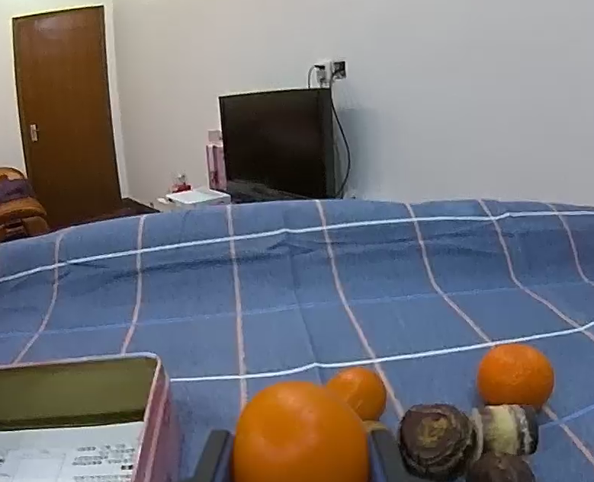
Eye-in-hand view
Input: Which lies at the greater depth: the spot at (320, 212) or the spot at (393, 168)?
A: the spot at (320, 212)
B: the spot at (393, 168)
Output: B
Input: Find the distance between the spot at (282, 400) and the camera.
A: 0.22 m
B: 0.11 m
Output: B
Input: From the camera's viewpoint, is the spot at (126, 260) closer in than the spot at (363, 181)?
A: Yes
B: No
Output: A
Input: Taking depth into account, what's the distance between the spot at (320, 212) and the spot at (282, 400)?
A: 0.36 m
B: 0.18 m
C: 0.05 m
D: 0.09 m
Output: A
